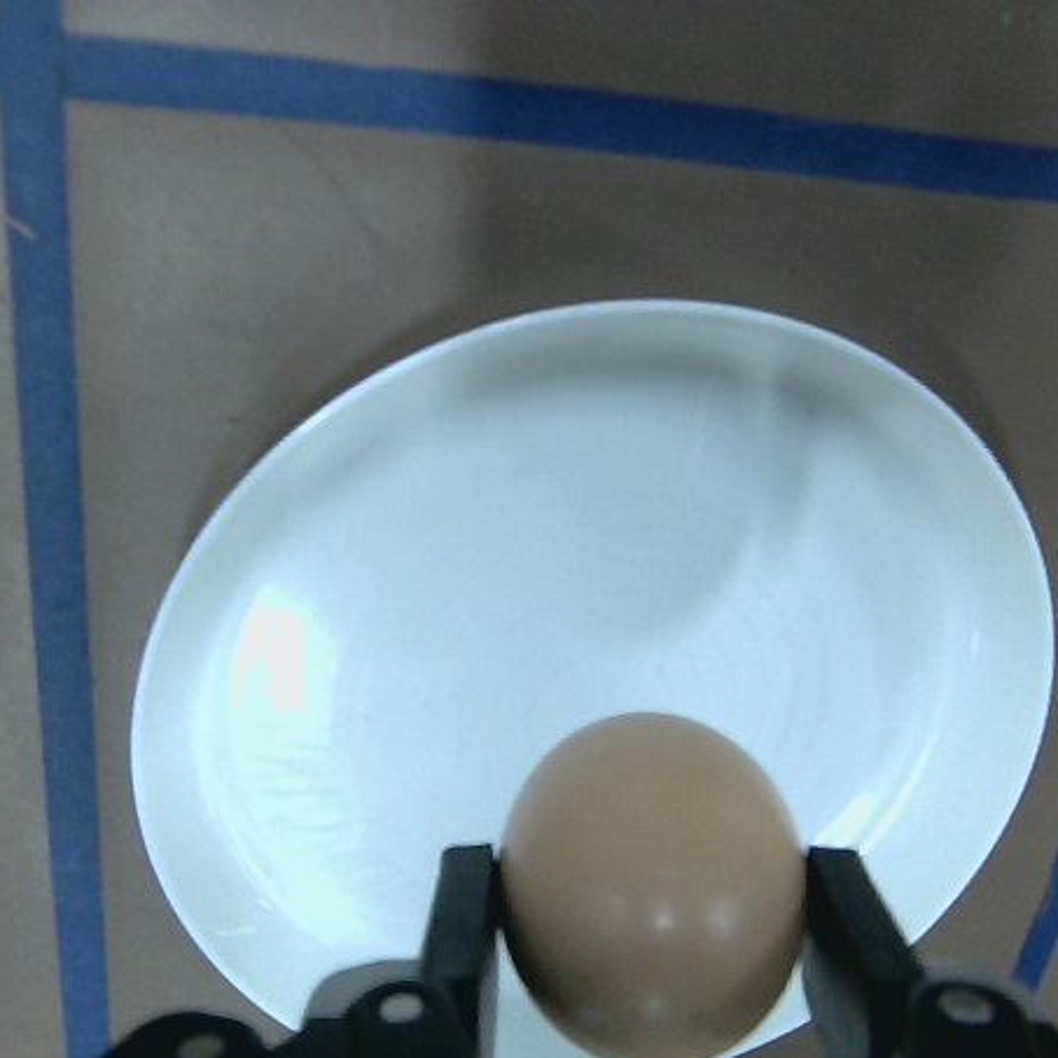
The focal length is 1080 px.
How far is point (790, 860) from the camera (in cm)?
13.7
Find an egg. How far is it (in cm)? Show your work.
Position in the image: (652, 884)
Endpoints: (503, 892), (804, 892)
Size in pixels = 804 - 503 = 301 px
Real size ≈ 3.8 cm
Depth = focal length × real size / size in pixels = 1080 × 3.8 / 301 = 13.6 cm
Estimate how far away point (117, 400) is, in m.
0.192
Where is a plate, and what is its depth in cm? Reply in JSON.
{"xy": [561, 536], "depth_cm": 21.2}
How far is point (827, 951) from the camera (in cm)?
13.6
